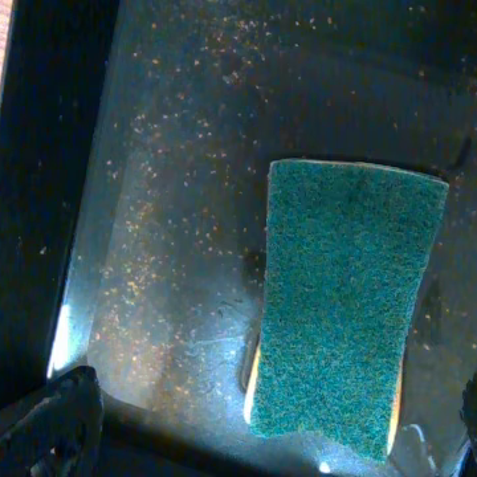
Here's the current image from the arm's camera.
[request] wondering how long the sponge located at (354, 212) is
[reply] About 10.3 centimeters
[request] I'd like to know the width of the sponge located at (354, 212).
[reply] About 5.4 centimeters
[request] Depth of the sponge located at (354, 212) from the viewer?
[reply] About 15.3 centimeters
